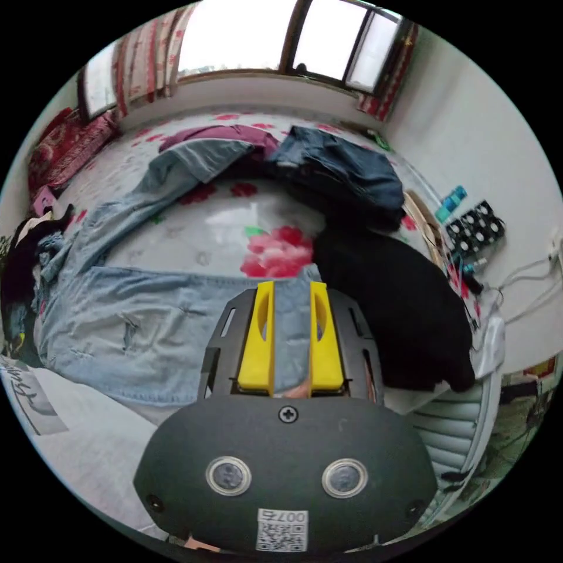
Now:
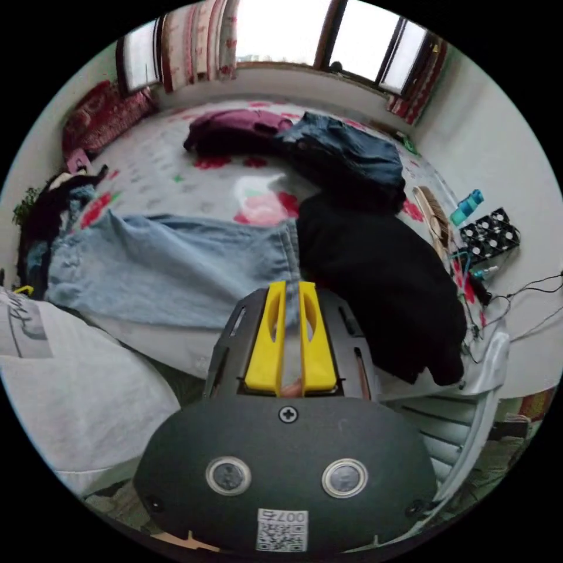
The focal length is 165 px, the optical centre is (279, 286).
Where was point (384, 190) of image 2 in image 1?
[391, 214]
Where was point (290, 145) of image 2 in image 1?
[291, 171]
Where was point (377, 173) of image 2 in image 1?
[383, 198]
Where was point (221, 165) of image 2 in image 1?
[206, 196]
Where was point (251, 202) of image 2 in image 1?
[255, 244]
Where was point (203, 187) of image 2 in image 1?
[191, 230]
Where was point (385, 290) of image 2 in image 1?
[413, 331]
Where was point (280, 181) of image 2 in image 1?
[278, 212]
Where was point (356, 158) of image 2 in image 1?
[361, 181]
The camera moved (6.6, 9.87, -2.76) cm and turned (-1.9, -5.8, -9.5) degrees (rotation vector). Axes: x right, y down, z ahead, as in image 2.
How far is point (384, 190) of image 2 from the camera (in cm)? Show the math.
In image 1: (391, 214)
Lens distortion: too large to triangulate
Depth ~ 30.0 cm
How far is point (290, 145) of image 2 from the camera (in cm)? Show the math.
In image 1: (291, 171)
Lens distortion: too large to triangulate
Depth ~ 31.9 cm
